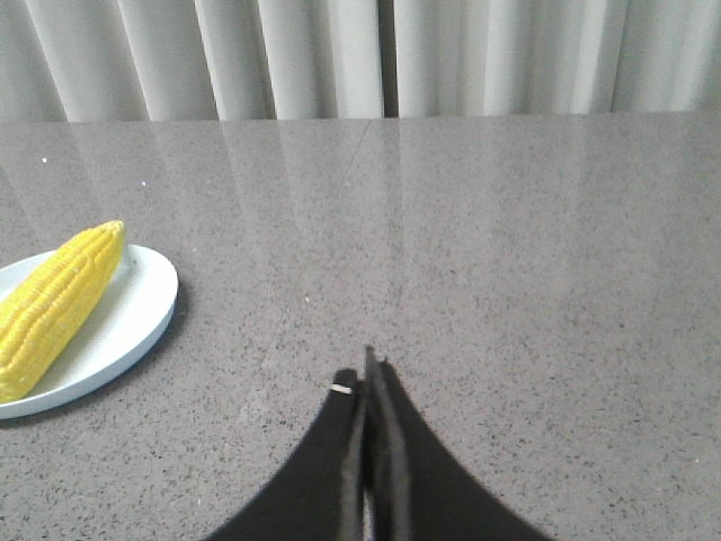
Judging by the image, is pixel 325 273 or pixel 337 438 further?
pixel 325 273

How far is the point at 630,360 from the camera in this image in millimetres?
351

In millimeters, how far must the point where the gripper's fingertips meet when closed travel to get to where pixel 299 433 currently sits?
220

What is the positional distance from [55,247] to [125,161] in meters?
0.202

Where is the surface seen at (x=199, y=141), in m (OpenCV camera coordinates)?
(-0.209, -0.154, 0.740)

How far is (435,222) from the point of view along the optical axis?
1.690 feet

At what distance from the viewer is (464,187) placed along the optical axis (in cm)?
57.0

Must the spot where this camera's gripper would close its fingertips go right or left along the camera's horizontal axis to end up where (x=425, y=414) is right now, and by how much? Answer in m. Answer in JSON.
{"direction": "right", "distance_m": 0.037}

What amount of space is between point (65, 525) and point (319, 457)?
0.896ft

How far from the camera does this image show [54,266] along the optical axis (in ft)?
1.342

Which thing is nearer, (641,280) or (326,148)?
(641,280)

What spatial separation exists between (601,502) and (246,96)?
688 mm

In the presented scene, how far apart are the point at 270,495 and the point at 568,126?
696mm

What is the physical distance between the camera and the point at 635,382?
33.5 cm

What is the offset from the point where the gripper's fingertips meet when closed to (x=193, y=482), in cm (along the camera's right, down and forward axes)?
(-9.1, 8.9, 18.4)

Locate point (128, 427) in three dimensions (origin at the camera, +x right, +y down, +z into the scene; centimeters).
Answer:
(-13.7, 10.2, 33.6)

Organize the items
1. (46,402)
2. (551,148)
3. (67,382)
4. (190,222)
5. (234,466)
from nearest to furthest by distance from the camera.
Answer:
(234,466) → (46,402) → (67,382) → (190,222) → (551,148)

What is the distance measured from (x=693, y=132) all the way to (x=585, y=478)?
51.4 centimetres

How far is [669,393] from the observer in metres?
0.327

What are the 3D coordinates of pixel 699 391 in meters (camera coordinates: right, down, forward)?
(0.199, 0.078, 0.326)

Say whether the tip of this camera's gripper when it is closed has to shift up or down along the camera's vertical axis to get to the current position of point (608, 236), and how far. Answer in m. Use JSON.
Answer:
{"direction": "up", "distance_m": 0.050}

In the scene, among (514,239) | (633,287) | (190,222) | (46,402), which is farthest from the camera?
(190,222)

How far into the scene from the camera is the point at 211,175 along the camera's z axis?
645mm

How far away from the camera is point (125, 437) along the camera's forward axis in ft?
1.083

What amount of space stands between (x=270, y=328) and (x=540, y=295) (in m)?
0.200

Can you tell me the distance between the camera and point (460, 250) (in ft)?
1.546
